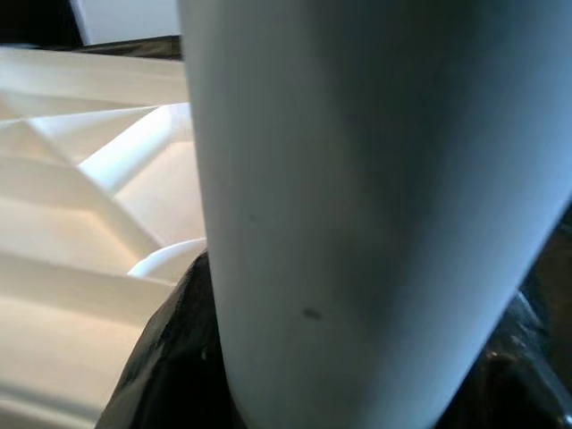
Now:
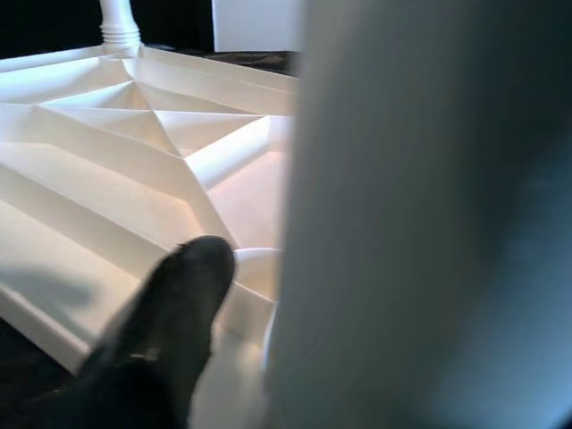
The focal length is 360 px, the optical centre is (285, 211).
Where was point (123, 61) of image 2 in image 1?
out of view
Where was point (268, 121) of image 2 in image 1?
[164, 110]
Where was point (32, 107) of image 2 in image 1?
out of view
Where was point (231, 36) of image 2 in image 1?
[102, 26]
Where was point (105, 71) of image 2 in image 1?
out of view
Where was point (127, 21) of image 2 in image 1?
out of view
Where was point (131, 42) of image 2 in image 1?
out of view
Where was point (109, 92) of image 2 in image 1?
out of view
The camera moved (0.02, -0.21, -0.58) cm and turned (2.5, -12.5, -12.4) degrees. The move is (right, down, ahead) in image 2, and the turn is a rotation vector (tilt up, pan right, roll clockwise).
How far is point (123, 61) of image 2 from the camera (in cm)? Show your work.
In image 1: out of view, so can't triangulate
Depth by eye ≈ 40.1 cm
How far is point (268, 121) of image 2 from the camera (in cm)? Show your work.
In image 1: (164, 110)
Lens distortion: small
Without the rotation = (164, 110) rotated by (-2.5, 12.5, 12.4) degrees = (268, 116)
Disparity in y = 116 - 121 = -5 px, too small to triangulate
Depth by eye ≈ 26.7 cm
